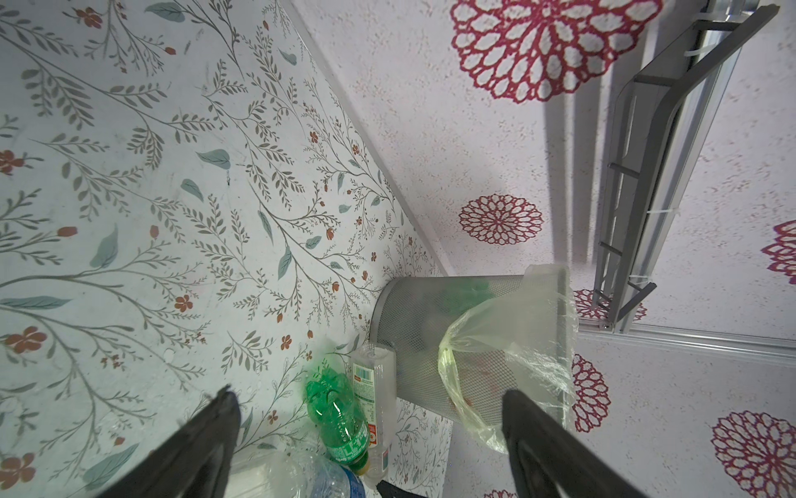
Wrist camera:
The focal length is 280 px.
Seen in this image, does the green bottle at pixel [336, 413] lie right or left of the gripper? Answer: left
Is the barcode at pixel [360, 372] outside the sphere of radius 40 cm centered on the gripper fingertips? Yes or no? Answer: no
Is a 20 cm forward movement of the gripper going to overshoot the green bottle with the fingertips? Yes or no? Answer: yes
